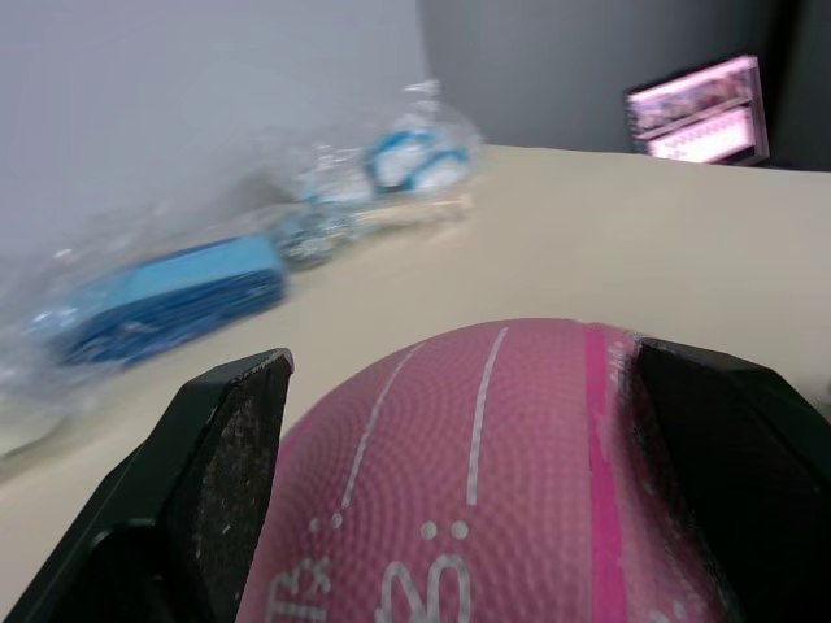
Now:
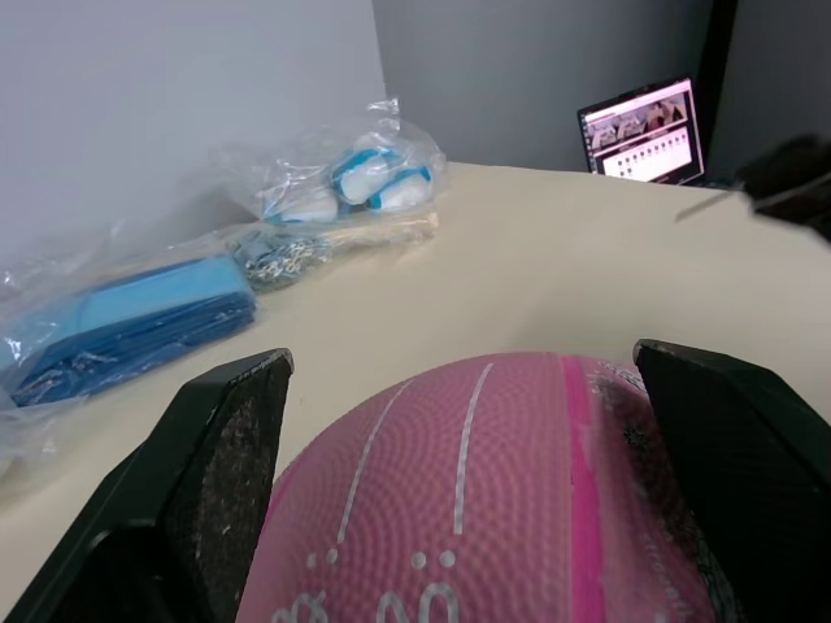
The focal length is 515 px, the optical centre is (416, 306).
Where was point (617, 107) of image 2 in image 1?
[667, 85]
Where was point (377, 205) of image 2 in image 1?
[410, 186]
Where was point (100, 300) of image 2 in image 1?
[142, 274]
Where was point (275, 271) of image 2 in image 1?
[308, 250]
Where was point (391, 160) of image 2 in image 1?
[426, 141]
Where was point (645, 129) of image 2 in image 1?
[698, 109]
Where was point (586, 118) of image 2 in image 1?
[631, 98]
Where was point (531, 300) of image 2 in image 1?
[559, 280]
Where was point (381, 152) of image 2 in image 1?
[415, 134]
